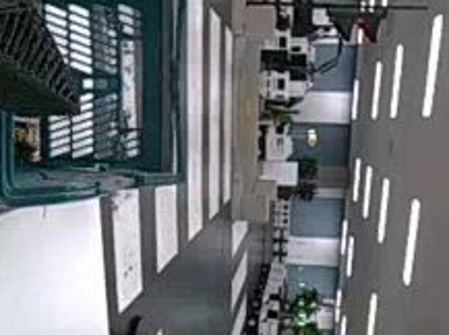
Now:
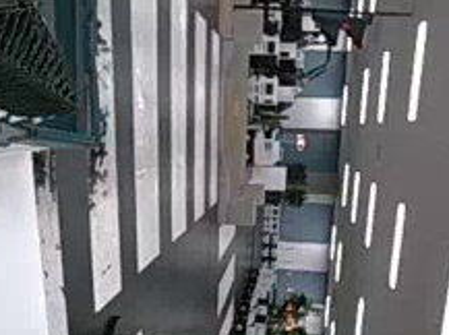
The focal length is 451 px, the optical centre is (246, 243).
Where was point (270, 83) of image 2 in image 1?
[281, 79]
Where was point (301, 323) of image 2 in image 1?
[312, 318]
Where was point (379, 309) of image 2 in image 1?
[392, 305]
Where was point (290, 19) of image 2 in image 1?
[301, 13]
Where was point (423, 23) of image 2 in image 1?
[439, 17]
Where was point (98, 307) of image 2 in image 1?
[121, 307]
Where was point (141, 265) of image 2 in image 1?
[161, 264]
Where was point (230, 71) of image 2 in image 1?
[242, 67]
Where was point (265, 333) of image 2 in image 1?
[277, 329]
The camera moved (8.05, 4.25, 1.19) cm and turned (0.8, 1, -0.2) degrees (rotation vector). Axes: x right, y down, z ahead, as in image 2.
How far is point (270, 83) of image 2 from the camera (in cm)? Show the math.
Match in image 1: (281, 79)
Lens distortion: small
Corrected for the turn = (281, 79) rotated by (-0.8, -1, 0.2) degrees = (273, 86)
Disparity in x = 273 - 270 = 3 px, too small to triangulate
Estimated depth ~ 869.3 cm
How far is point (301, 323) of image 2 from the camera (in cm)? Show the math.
Match in image 1: (312, 318)
Lens distortion: small
Corrected for the turn = (312, 318) rotated by (-0.8, -1, 0.2) degrees = (304, 325)
Disparity in x = 304 - 301 = 3 px, too small to triangulate
Estimated depth ~ 1074.9 cm
